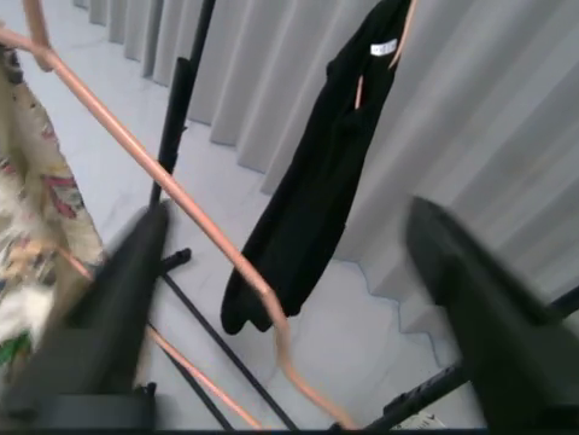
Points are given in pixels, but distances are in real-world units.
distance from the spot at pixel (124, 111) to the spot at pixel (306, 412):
4.7 feet
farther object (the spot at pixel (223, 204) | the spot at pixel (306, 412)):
the spot at pixel (223, 204)
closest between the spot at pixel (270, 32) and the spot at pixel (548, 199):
the spot at pixel (548, 199)
